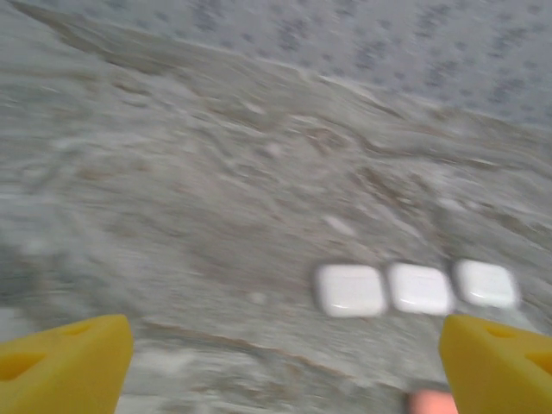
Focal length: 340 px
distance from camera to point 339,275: 285 millimeters
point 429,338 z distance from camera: 292 millimeters
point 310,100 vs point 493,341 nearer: point 493,341
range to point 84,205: 284 millimeters
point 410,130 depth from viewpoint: 460 millimeters
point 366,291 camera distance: 281 millimeters
